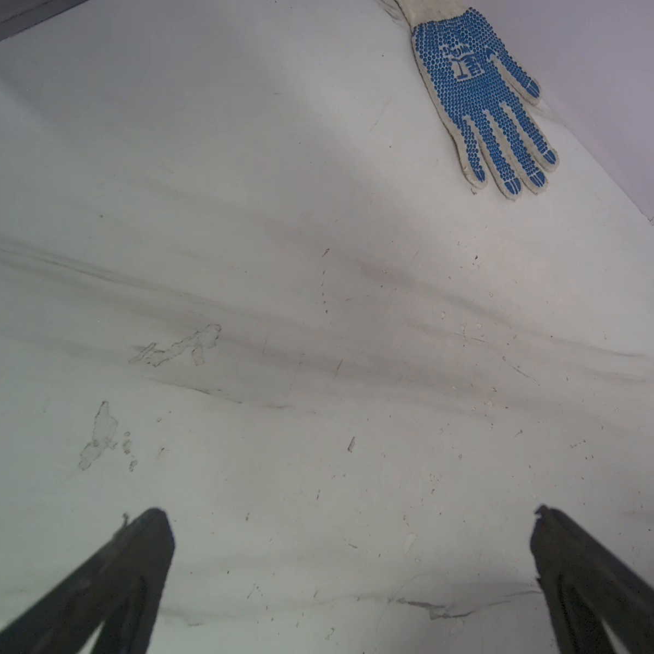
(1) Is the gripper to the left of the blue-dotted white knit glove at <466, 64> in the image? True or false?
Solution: true
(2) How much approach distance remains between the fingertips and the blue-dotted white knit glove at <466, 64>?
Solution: 13.8 inches
